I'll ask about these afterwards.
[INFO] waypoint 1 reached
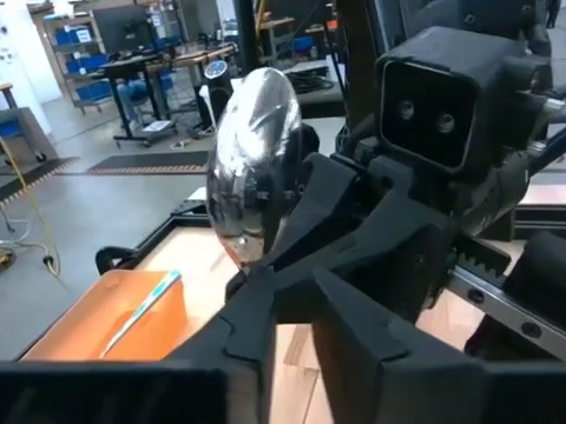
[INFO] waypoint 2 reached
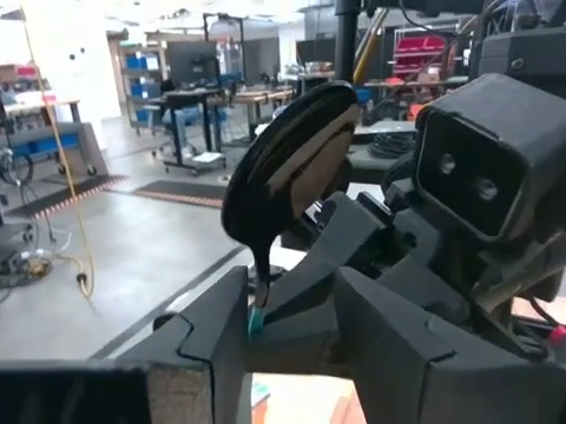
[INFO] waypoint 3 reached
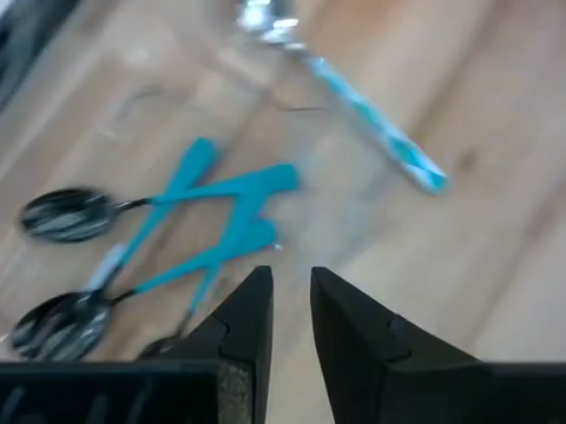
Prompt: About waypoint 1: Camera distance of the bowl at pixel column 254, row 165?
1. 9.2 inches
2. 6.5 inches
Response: 2.

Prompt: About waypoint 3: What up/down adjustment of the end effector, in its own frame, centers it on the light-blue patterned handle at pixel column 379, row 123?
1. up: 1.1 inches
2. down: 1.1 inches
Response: 1.

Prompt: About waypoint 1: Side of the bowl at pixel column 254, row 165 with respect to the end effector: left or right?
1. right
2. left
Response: 2.

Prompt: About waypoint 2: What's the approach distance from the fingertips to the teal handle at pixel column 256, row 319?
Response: 0.6 inches

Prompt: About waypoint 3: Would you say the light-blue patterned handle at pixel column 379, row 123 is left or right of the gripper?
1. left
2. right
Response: 2.

